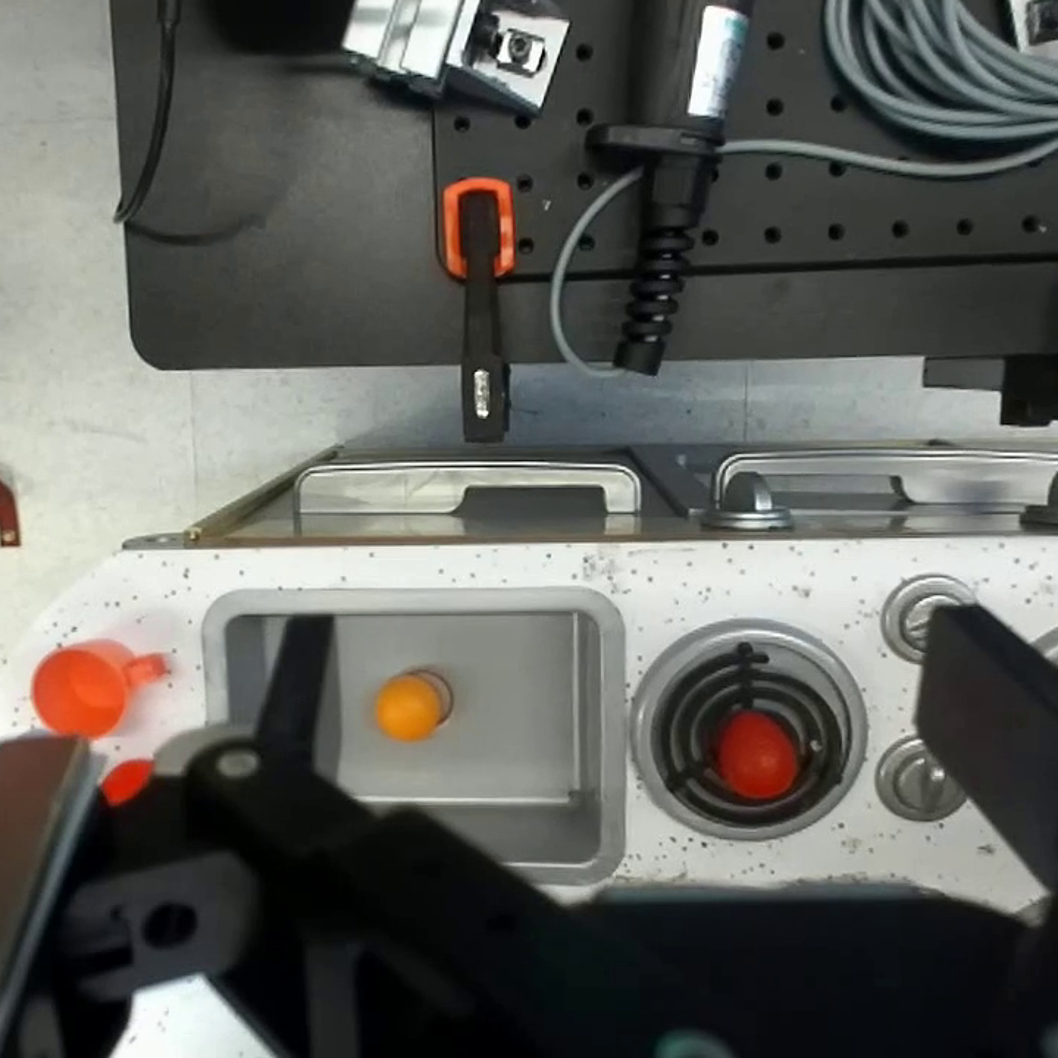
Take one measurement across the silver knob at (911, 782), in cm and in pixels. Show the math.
Actual span ≈ 5.5 cm
Edge pixels: (886, 752), (941, 818)
Apparent span = √((941 − 886)² + (818 − 752)²) = 86 px
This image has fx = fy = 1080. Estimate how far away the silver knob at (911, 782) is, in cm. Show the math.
Depth = focal length × actual span / apparent span = 1080 × 5.5 / 86 = 69.1 cm
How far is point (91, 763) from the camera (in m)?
0.114
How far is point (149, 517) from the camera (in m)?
1.270
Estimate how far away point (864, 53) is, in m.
0.442
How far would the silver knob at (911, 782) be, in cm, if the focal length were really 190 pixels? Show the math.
Depth = focal length × actual span / apparent span = 190 × 5.5 / 86 = 12.2 cm
